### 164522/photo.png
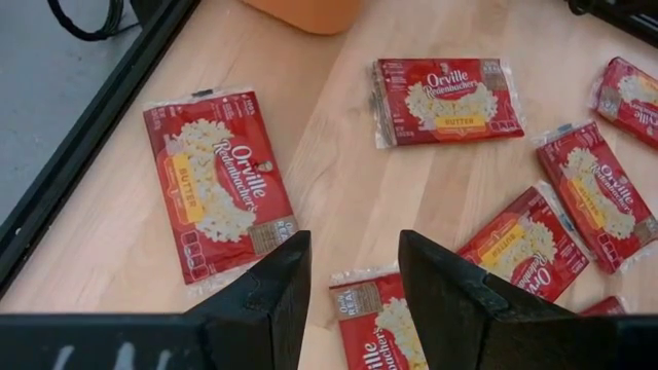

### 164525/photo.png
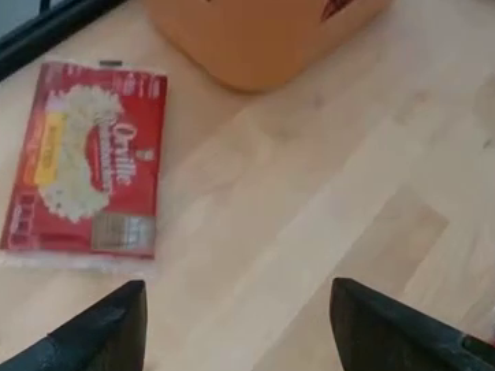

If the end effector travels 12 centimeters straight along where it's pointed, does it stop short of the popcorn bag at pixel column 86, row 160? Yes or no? Yes.
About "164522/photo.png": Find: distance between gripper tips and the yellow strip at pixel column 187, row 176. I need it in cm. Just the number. 22.8
